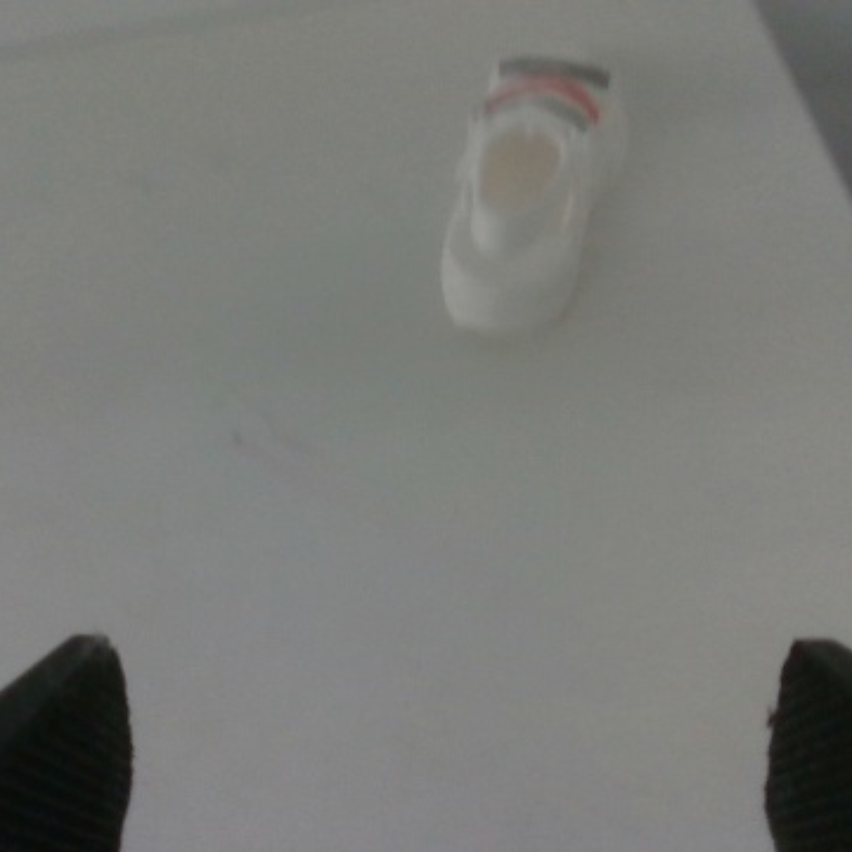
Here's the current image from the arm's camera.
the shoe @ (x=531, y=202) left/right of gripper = right
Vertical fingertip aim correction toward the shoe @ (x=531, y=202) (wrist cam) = up
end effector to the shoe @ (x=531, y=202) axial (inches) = 10.7
